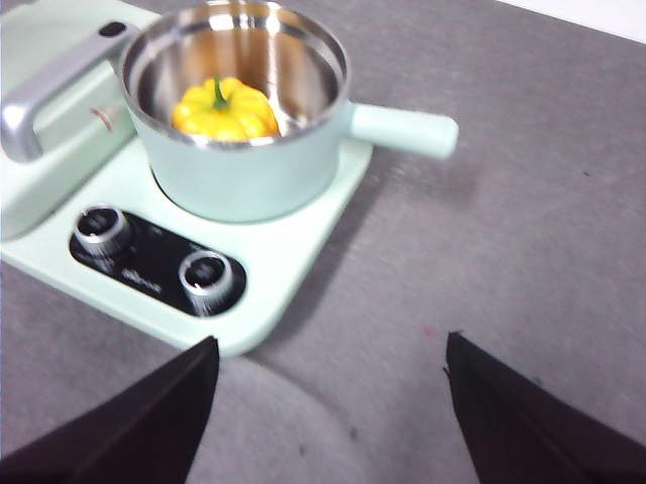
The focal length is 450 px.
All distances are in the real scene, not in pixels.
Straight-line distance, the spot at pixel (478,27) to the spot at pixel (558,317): 0.418 m.
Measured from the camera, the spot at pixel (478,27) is 0.613 m away.
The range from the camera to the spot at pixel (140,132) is 0.299 m.
